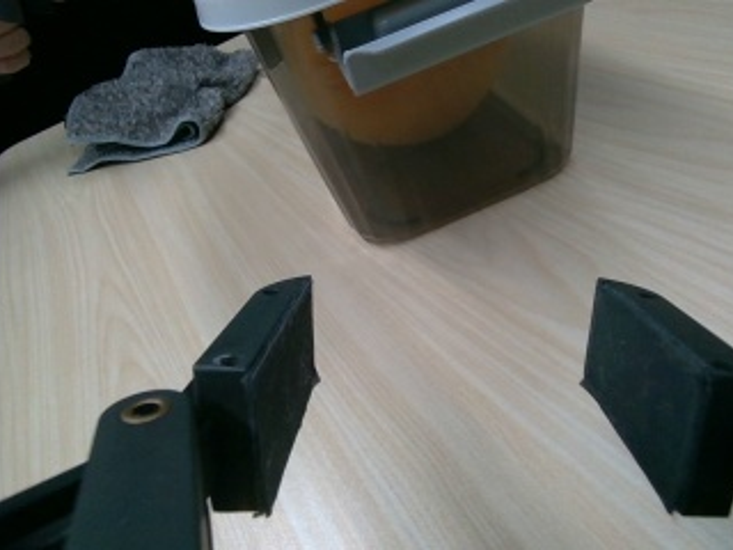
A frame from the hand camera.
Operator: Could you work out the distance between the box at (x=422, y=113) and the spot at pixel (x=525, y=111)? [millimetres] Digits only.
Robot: 53
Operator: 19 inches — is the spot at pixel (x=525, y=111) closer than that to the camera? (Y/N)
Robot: Y
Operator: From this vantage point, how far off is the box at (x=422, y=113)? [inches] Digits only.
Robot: 8.1
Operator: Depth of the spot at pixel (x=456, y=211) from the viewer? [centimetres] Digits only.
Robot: 25.0
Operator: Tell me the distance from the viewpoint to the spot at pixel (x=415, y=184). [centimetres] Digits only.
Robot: 23.0
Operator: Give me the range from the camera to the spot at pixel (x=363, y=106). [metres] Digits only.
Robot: 0.195
